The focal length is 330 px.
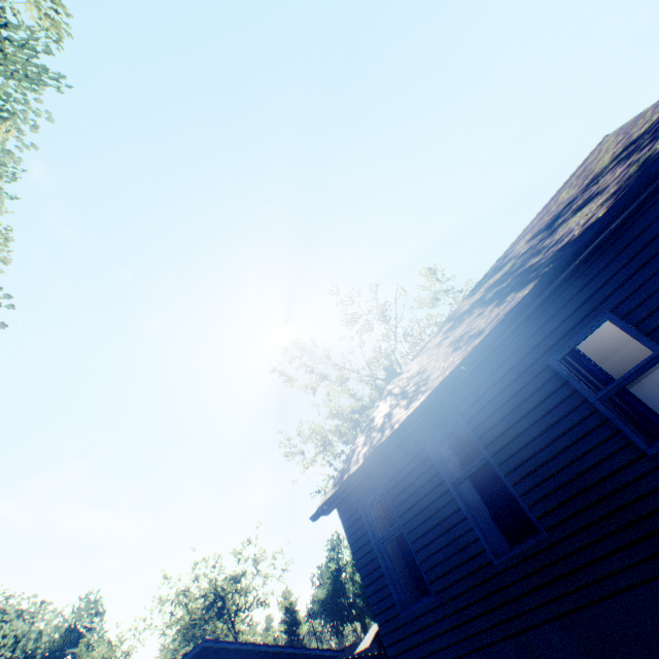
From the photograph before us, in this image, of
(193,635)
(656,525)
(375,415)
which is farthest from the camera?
(193,635)

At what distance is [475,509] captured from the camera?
420 inches

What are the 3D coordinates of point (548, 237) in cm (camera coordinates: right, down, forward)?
(446, -188, 672)

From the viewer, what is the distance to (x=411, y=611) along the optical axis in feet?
20.4

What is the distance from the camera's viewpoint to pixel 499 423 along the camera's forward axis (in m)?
5.49

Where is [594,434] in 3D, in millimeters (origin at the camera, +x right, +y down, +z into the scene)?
(3596, 1417, 4469)

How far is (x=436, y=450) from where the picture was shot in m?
12.0

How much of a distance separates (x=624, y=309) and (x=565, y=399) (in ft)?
4.71

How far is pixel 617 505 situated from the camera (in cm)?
417

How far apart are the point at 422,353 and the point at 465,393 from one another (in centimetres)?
585

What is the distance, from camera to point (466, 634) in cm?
536

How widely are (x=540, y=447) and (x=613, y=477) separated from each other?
88cm

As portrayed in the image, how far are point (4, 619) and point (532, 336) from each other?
338ft

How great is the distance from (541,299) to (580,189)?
399 cm

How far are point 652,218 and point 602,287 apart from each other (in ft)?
3.31

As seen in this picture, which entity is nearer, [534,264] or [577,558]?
[577,558]

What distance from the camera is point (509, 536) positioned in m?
5.52

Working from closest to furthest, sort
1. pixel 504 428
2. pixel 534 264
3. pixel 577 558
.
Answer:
pixel 577 558
pixel 504 428
pixel 534 264

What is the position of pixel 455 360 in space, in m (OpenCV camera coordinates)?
(2.42, 0.60, 6.31)

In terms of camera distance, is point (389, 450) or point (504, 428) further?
point (389, 450)

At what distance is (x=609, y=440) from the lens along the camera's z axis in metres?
4.34

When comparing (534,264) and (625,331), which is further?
(534,264)

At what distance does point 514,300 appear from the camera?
5.59 meters
